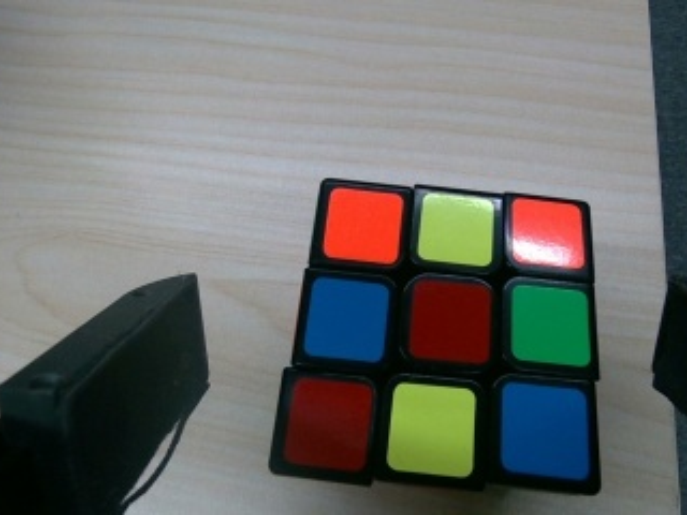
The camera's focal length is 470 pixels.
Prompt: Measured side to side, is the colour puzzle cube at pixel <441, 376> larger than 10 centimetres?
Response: No.

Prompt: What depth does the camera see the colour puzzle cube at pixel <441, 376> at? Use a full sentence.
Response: The picture puts the colour puzzle cube at pixel <441, 376> at a depth of 8.8 centimetres.

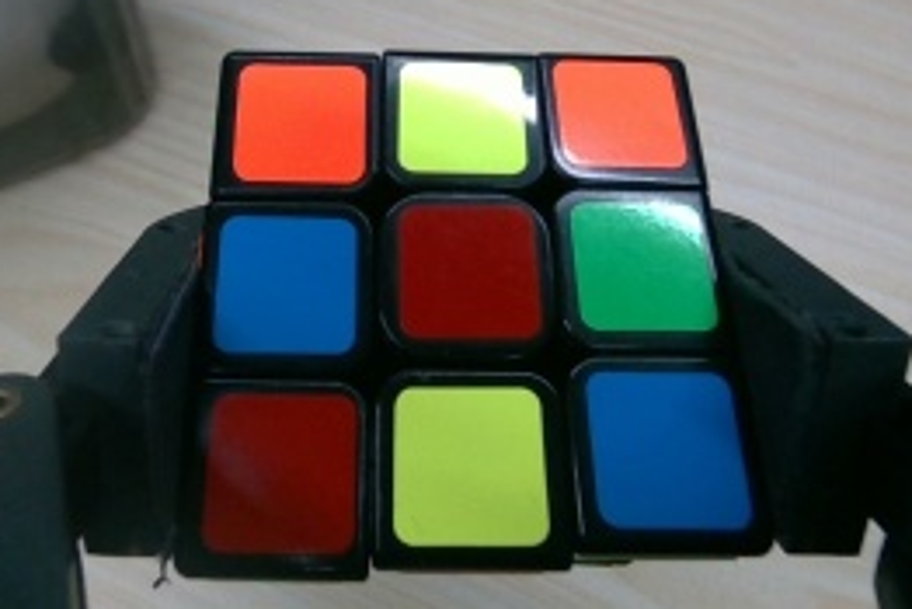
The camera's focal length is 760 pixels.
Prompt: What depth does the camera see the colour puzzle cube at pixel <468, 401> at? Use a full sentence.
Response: The picture puts the colour puzzle cube at pixel <468, 401> at a depth of 7.9 centimetres.

